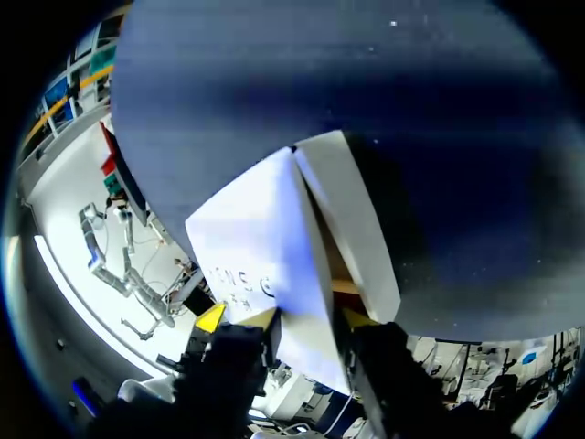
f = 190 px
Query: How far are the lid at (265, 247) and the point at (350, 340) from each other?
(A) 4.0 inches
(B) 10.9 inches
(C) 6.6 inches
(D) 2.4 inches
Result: D
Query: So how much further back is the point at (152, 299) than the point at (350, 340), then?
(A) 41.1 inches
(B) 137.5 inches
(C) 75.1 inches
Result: A
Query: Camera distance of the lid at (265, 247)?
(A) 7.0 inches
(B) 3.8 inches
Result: B
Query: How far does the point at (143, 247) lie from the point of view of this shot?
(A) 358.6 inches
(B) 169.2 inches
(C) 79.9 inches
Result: C
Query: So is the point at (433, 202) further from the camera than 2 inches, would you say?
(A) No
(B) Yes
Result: B
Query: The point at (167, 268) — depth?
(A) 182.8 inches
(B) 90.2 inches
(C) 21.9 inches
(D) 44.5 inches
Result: B
